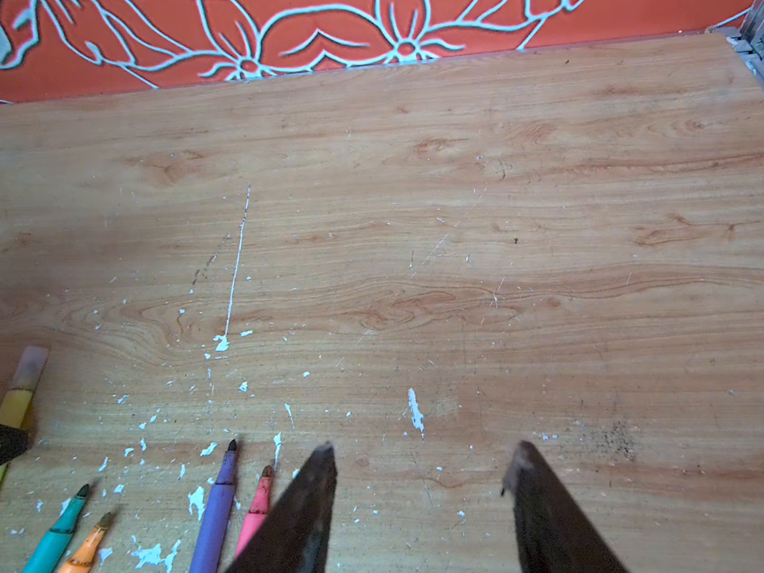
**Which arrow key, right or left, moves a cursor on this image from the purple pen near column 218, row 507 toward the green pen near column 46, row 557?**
left

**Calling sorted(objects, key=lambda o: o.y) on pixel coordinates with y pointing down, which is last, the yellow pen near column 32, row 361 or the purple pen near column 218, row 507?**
the purple pen

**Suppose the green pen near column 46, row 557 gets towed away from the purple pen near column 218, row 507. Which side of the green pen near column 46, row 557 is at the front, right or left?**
left

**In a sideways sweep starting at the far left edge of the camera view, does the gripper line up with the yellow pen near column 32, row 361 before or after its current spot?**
before

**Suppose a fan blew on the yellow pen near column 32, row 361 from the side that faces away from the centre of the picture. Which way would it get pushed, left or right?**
right

